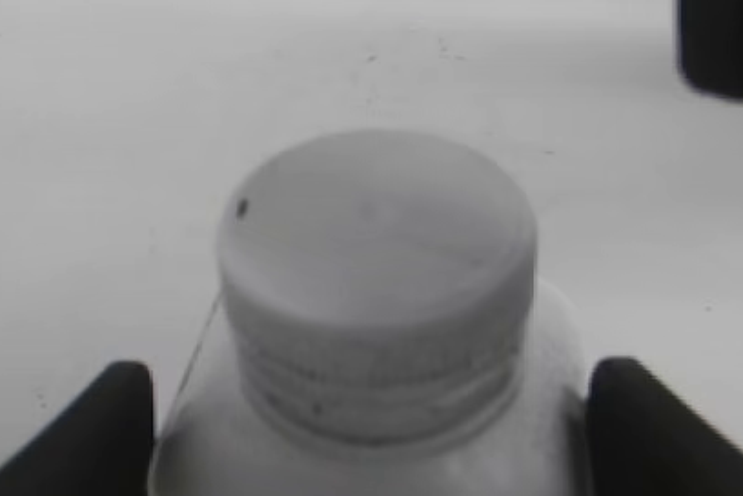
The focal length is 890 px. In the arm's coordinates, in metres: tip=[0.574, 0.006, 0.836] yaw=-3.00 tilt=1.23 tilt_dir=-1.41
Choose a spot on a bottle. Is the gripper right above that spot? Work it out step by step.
Bottle: pixel (370, 460)
Where the gripper would land: (371, 430)
Offset right in the picture: about 0.000 m
Offset up in the picture: about -0.014 m
Picture right, in the arm's axes = (cos(yaw), sin(yaw)) = (cos(-3.00), sin(-3.00)) = (-0.990, -0.141)
Picture up, in the arm's axes = (-sin(yaw), cos(yaw)) = (0.141, -0.990)
Move = offset right * picture right + offset up * picture up = 0.000 * (-0.990, -0.141) + (-0.014) * (0.141, -0.990) = (-0.002, 0.014) m
Target = tip + move = (0.574, 0.006) + (-0.002, 0.014) = (0.572, 0.020) m
Length of the move = sqrt((-0.002)^2 + 0.014^2) = 0.014 m
Lined up (within 0.02 m)? 0.014 < 0.02, so yes
